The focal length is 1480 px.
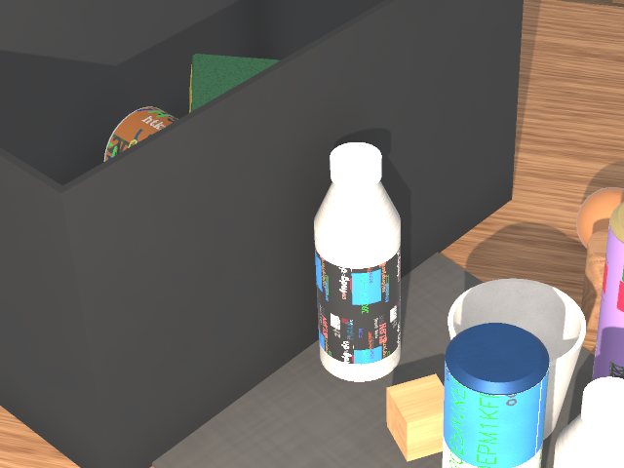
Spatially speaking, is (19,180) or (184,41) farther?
(184,41)

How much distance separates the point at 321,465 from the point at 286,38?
41.3cm

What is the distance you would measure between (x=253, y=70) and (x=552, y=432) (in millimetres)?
330

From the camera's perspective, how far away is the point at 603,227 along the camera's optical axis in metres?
0.992

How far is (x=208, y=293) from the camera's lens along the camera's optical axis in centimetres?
85.8

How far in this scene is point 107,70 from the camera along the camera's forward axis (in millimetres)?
1087

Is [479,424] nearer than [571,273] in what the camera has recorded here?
Yes

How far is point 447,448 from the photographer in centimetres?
78.6

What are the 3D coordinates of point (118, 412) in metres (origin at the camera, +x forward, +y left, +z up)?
(0.842, 0.110, -0.102)

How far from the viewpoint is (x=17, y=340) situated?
0.863 metres

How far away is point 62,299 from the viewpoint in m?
0.793

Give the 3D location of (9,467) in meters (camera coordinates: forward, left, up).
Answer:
(0.890, 0.182, -0.140)

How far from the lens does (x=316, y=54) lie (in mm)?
839

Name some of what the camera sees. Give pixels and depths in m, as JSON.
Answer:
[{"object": "block", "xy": [416, 416], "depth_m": 0.863}]

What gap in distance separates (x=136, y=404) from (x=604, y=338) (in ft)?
0.913

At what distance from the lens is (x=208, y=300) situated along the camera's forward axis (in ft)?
2.822

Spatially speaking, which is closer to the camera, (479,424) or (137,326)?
(479,424)

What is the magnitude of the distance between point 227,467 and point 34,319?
0.484 feet
